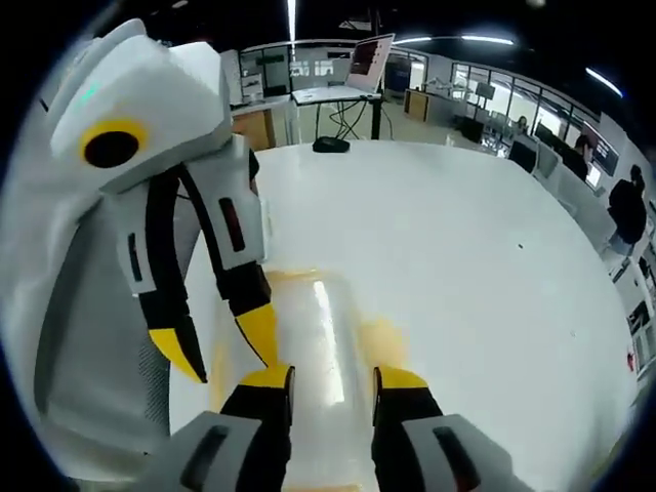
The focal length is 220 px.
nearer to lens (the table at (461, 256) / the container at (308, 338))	the container
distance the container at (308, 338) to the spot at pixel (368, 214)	22.1cm
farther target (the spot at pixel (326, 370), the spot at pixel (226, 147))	the spot at pixel (326, 370)
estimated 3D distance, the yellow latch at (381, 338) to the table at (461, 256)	18.5cm
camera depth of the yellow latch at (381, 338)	21.4cm
